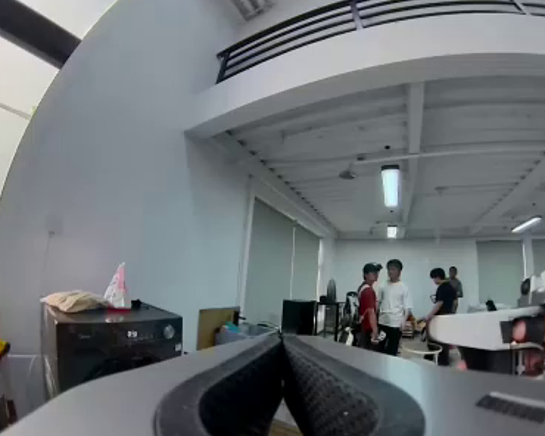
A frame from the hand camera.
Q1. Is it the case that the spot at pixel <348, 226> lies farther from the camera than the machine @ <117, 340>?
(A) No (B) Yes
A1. B

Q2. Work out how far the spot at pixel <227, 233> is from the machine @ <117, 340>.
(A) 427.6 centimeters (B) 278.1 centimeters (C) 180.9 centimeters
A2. C

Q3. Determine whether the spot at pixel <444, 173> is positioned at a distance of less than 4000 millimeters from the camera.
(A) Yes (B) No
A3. A

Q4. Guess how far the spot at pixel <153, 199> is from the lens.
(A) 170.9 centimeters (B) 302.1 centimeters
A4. A

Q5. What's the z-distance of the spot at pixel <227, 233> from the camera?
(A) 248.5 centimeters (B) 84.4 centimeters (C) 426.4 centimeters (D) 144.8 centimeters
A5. A

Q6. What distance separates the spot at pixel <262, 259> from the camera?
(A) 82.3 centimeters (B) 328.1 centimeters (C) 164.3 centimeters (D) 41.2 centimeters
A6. B

